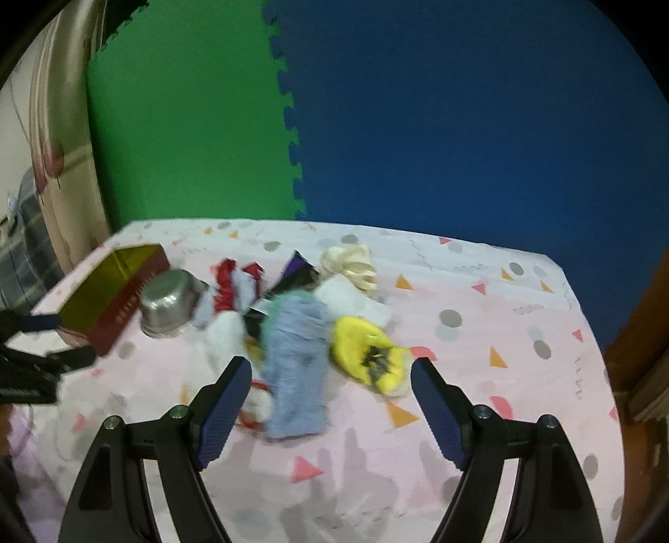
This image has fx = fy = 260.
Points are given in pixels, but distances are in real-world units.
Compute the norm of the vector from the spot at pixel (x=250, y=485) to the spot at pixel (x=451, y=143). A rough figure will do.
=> roughly 21 inches
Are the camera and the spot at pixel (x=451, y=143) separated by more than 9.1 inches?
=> yep
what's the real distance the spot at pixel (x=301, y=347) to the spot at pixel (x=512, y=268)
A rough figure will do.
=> roughly 16 inches
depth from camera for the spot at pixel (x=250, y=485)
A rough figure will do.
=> roughly 6 inches
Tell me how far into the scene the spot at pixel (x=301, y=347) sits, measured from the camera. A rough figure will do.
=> roughly 7 inches
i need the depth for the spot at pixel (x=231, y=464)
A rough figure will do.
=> roughly 7 inches
